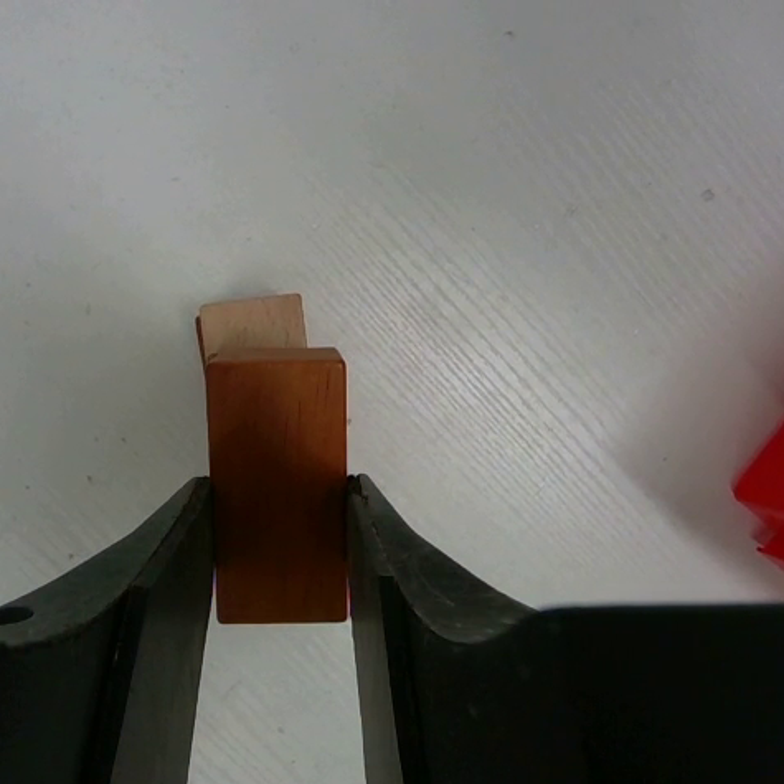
tool tip to the block @ (263, 321), distance please
Use cm. Answer in JSON.
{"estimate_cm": 5.9}

